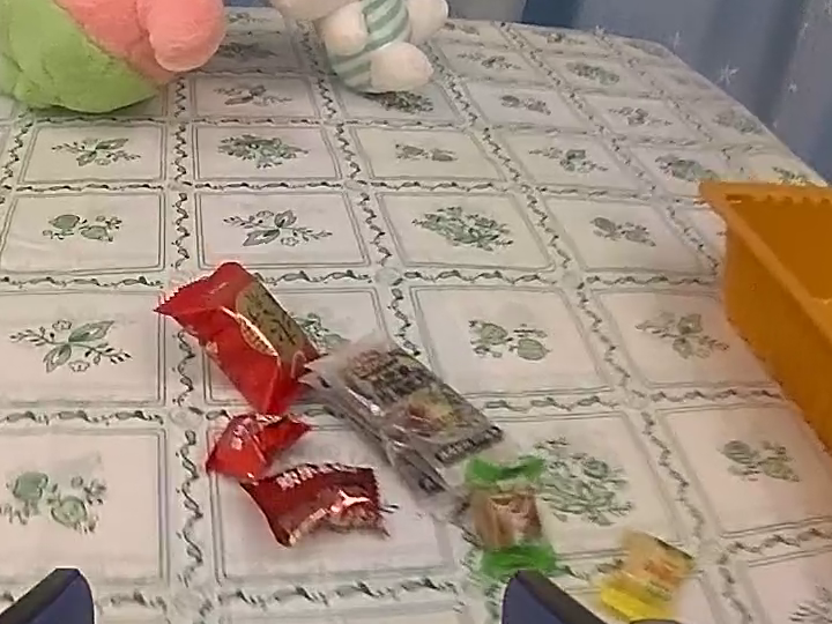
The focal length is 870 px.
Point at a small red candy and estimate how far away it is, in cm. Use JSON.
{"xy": [313, 497], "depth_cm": 29.7}
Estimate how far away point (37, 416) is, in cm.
33.3
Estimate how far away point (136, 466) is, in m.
0.320
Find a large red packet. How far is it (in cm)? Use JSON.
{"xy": [250, 335], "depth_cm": 33.7}
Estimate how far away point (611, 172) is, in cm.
52.4
